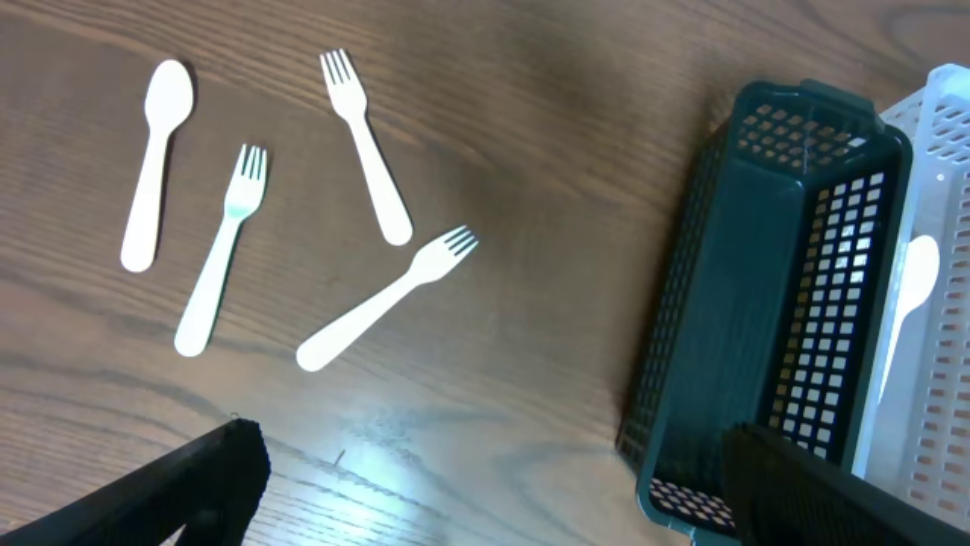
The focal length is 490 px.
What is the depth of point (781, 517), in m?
0.078
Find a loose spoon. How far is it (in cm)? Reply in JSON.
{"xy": [152, 167], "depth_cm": 36.8}
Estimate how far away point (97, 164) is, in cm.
36.8
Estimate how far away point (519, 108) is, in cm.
40.1
